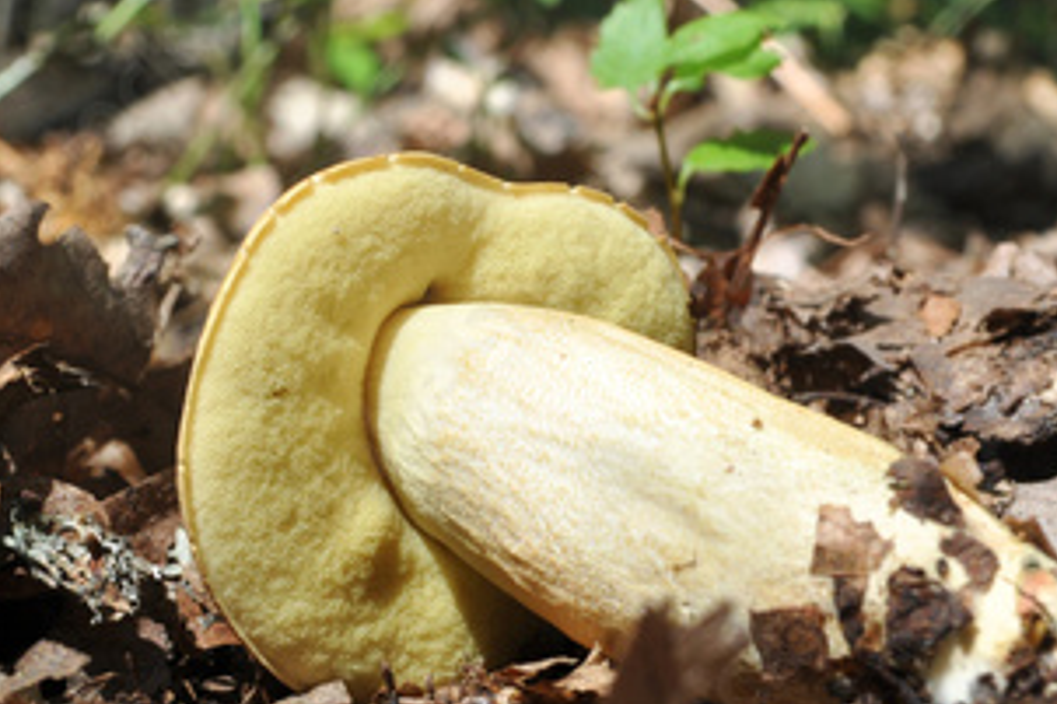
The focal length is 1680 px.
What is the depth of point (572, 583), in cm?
20.1
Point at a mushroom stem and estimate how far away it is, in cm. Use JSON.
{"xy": [705, 509], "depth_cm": 19.2}
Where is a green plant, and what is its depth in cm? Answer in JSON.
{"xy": [680, 71], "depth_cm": 25.4}
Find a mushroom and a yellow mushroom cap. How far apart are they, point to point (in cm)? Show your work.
Mushroom: pixel (558, 464), depth ≈ 20.2 cm
Yellow mushroom cap: pixel (313, 401), depth ≈ 21.1 cm
Offset in the image plane ≈ 3.1 cm
Depth offset = 21.1 − 20.2 = 0.9 cm
Distance = √(offset in the image plane² + depth offset²) = √(3.1² + 0.9²) = 3.2 cm
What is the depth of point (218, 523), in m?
0.20
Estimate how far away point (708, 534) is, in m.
0.19
